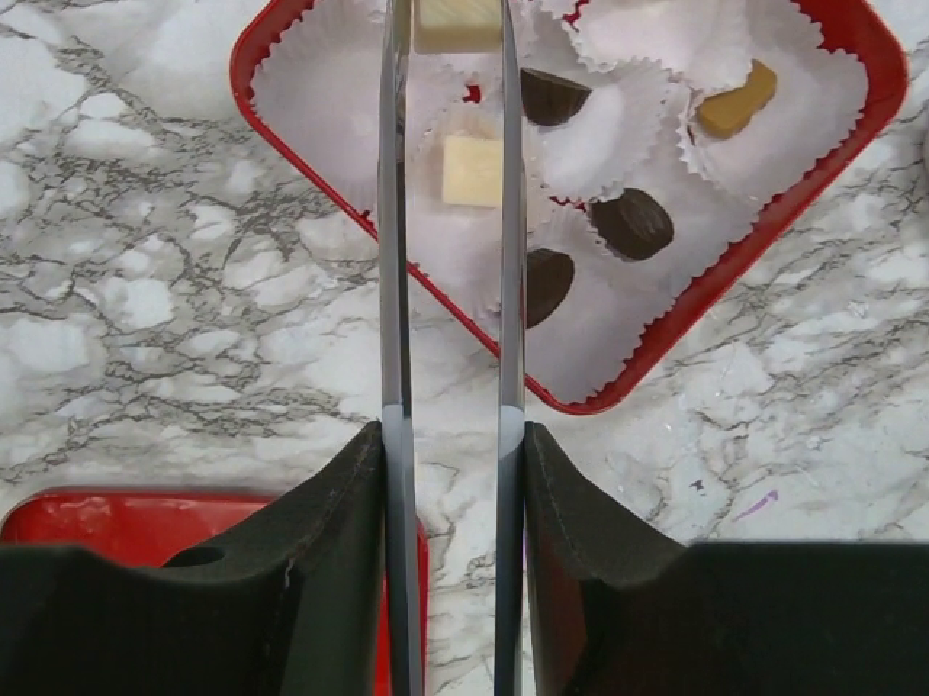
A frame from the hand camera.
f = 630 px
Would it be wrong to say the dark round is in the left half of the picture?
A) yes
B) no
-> A
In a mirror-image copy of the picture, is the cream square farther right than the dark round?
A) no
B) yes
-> B
